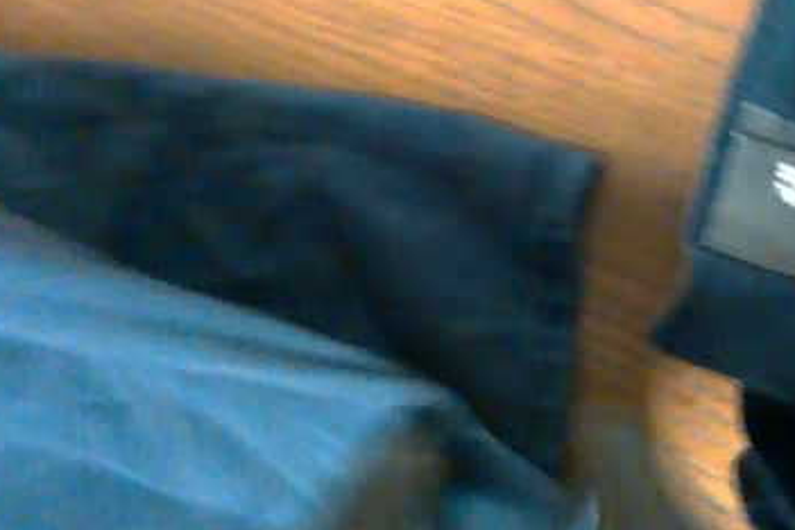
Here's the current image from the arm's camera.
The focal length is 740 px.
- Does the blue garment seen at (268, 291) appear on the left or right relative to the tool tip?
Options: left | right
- left
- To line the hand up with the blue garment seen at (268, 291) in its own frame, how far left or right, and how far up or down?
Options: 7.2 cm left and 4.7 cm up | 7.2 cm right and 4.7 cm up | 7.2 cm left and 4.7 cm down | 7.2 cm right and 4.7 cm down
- 7.2 cm left and 4.7 cm down
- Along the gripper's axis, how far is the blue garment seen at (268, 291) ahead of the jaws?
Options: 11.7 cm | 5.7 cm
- 11.7 cm
